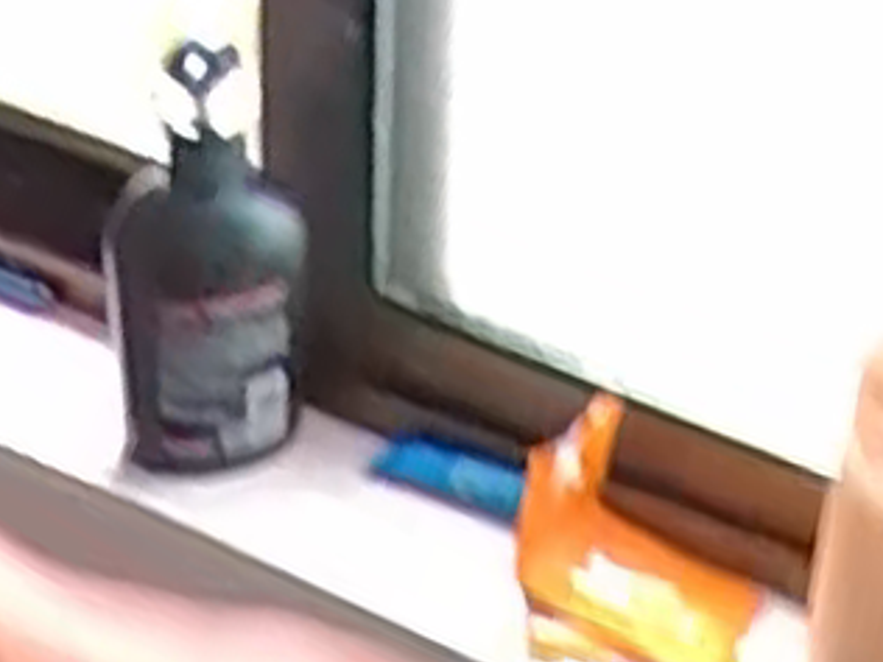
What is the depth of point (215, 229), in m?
0.756
